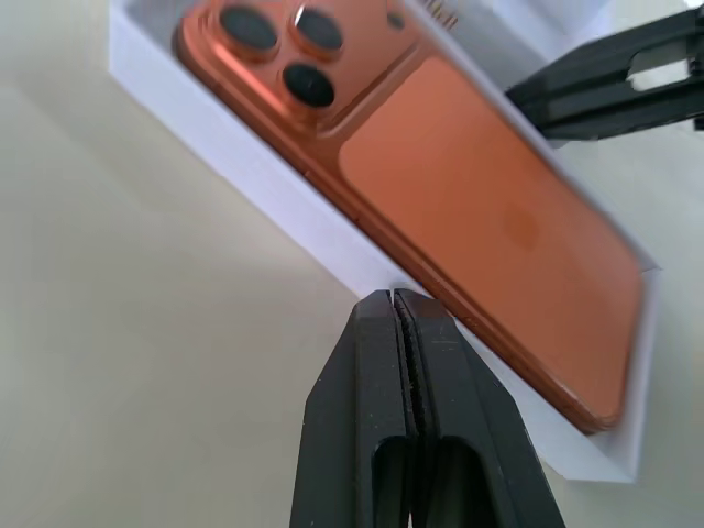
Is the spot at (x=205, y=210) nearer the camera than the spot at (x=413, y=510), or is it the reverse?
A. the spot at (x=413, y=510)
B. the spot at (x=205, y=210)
A. the spot at (x=413, y=510)
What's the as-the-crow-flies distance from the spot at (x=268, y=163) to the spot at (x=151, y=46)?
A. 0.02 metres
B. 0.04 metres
B. 0.04 metres
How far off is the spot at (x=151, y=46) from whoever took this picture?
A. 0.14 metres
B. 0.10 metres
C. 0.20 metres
B. 0.10 metres
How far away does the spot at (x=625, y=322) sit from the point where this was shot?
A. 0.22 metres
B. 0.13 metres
B. 0.13 metres
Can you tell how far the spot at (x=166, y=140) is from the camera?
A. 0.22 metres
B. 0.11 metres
B. 0.11 metres
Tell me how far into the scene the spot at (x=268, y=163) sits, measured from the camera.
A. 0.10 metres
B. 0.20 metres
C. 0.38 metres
A. 0.10 metres
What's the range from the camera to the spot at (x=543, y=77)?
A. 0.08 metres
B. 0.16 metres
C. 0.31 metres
B. 0.16 metres
